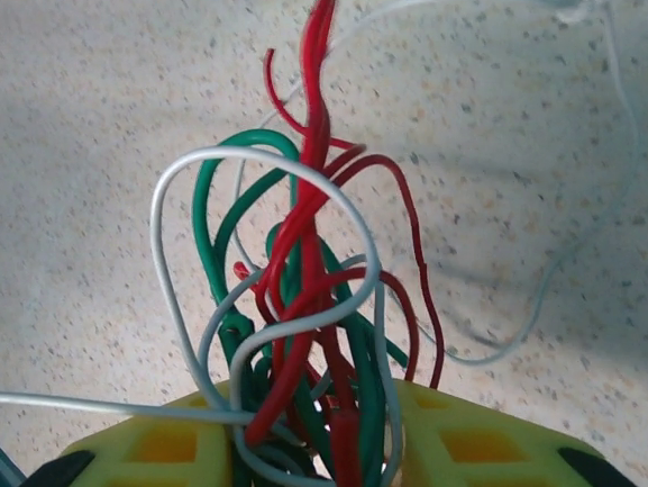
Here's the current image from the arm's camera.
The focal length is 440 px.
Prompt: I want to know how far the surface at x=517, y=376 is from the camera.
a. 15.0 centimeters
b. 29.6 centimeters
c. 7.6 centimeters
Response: a.

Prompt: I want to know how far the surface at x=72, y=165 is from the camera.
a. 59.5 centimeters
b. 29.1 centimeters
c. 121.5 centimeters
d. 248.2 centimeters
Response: b.

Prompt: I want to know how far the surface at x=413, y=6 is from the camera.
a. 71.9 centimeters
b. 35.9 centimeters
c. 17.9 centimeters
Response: c.

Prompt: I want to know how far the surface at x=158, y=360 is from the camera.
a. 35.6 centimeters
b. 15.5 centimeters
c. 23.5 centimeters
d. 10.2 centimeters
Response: c.

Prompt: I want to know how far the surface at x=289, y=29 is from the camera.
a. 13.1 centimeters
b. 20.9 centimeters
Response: b.

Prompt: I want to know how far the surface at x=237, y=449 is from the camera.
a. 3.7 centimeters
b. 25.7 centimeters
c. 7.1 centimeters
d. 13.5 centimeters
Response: c.

